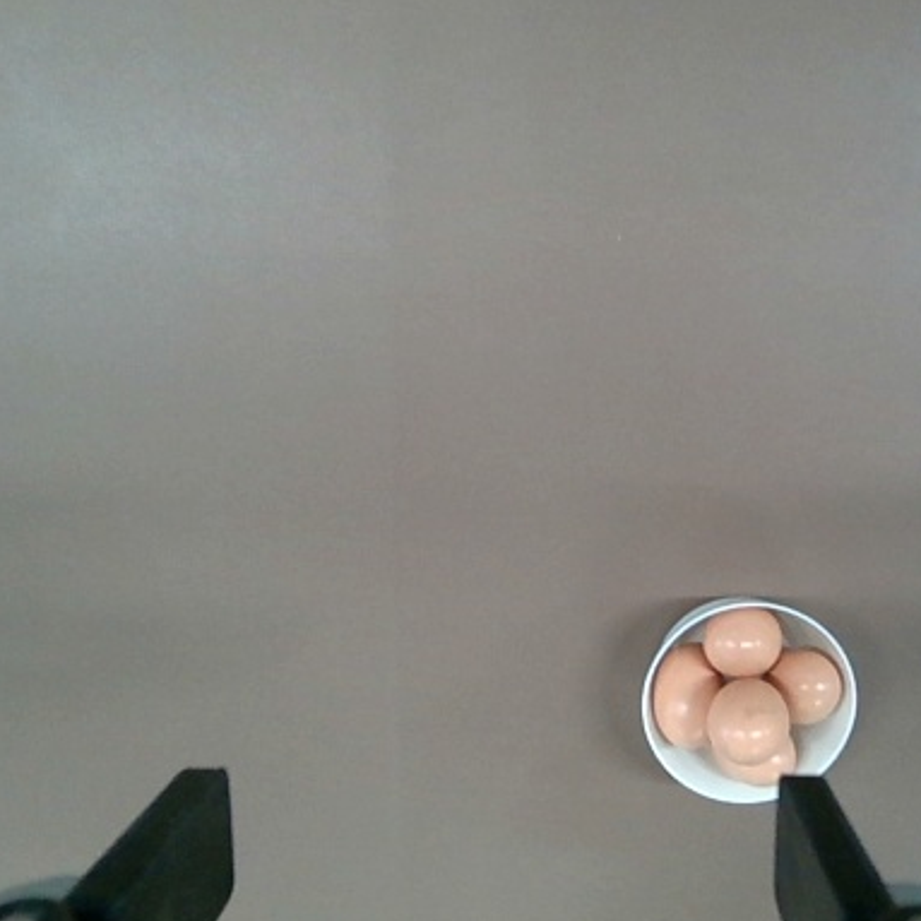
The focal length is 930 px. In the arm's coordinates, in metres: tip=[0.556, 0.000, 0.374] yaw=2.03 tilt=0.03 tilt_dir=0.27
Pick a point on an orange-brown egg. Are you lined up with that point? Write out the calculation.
Orange-brown egg: pixel (804, 674)
Going straight down, the gripper lands at: (551, 464)
Gap right in the image ≈ 0.136 m
Gap up in the image ≈ -0.112 m
Image right, in the arm's axes = (cos(yaw), sin(yaw)) = (cos(2.03), sin(2.03)) = (-0.443, 0.896)
Image up, in the arm's axes = (-sin(yaw), cos(yaw)) = (-0.896, -0.443)
Move = gap right × image right + gap up × image up = 0.136 × (-0.443, 0.896) + (-0.112) × (-0.896, -0.443) = (0.040, 0.171) m
Goal = tip + move = (0.556, 0.000) + (0.040, 0.171) = (0.596, 0.171) m
Distance to move = √(0.040² + 0.171²) = 0.176 m
Lined up (within 0.02 m)? 0.176 ≥ 0.02, so no
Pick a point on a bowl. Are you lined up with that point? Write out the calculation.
Bowl: pixel (821, 741)
Going straight down, the gripper lands at: (551, 464)
Gap right in the image ≈ 0.147 m
Gap up in the image ≈ -0.153 m
Image right, in the arm's axes = (cos(yaw), sin(yaw)) = (cos(2.03), sin(2.03)) = (-0.443, 0.896)
Image up, in the arm's axes = (-sin(yaw), cos(yaw)) = (-0.896, -0.443)
Move = gap right × image right + gap up × image up = 0.147 × (-0.443, 0.896) + (-0.153) × (-0.896, -0.443) = (0.072, 0.199) m
Goal = tip + move = (0.556, 0.000) + (0.072, 0.199) = (0.628, 0.199) m
Distance to move = √(0.072² + 0.199²) = 0.212 m
Lined up (within 0.02 m)? 0.212 ≥ 0.02, so no
